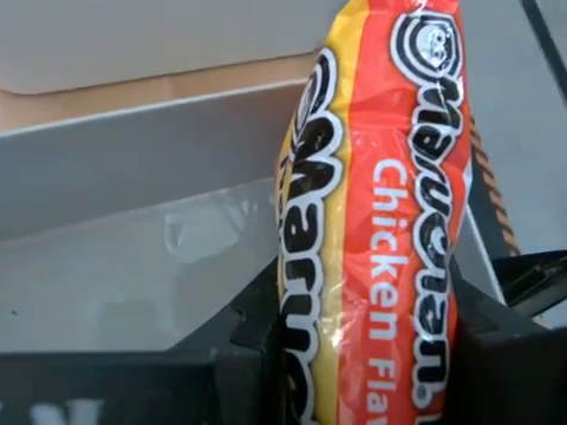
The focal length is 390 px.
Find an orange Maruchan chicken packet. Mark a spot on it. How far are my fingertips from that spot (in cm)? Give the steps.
Where the fingertips would meet: at (333, 278), depth ~ 10.9 cm
Orange Maruchan chicken packet: at (375, 171), depth ~ 6.8 cm
Ahead = object depth - fingertip depth = 6.8 - 10.9 = -4.1 cm
Right of the fingertips ~ 0.3 cm
Down from the fingertips ~ -2.6 cm
Total distance = sqrt(ahead**2 + right**2 + down**2) = sqrt((-4.1)**2 + 0.3**2 + (-2.6)**2) = 4.9 cm
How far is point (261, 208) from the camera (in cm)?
19.0
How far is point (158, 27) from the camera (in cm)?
15.7
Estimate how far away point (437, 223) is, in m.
0.067
